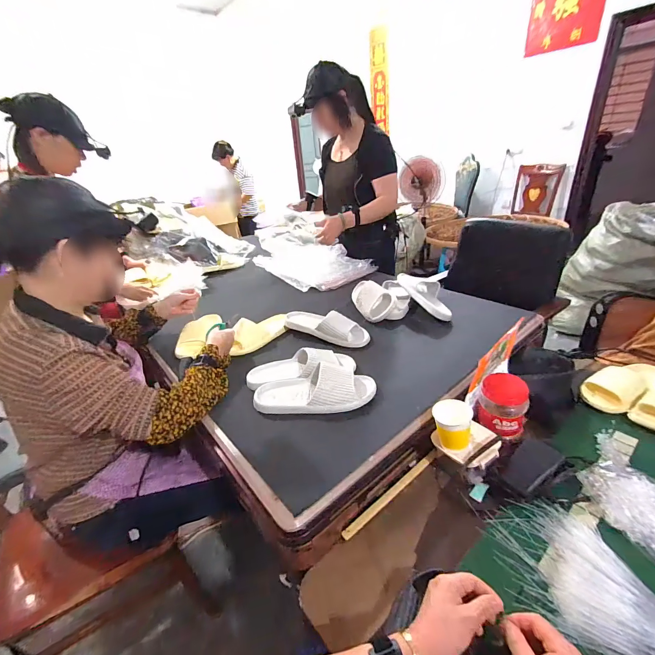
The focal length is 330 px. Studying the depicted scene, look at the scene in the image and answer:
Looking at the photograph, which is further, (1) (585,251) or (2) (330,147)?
(1) (585,251)

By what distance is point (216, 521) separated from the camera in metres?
1.233

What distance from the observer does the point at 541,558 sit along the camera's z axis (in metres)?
0.522

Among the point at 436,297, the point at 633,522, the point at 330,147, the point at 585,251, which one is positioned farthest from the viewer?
the point at 585,251

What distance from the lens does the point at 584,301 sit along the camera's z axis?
2.146 metres

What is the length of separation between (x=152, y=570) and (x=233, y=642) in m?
0.343

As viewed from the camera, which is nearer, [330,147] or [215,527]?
[215,527]

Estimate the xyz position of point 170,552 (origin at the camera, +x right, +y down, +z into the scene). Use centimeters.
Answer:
(-52.0, 74.8, 110.2)

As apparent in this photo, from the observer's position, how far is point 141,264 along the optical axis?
4.959 feet

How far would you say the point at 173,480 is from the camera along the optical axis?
34.07 inches

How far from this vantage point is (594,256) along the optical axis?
6.813 ft

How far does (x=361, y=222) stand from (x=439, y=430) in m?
0.994

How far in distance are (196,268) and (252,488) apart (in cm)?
113.5

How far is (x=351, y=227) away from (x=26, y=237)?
1050 mm

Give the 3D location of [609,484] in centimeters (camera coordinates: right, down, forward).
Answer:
(48.8, 27.2, 57.4)

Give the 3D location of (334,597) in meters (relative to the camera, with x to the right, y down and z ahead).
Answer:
(0.011, 0.413, 0.508)

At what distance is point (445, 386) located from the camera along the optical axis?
779mm

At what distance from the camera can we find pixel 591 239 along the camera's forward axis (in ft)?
6.805

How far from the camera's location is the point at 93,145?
1.189 meters

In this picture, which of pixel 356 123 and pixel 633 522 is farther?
pixel 356 123

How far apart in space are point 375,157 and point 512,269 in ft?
2.555

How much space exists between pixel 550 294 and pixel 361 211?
87.8 cm

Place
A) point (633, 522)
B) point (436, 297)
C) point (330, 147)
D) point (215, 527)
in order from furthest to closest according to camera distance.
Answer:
1. point (330, 147)
2. point (215, 527)
3. point (436, 297)
4. point (633, 522)
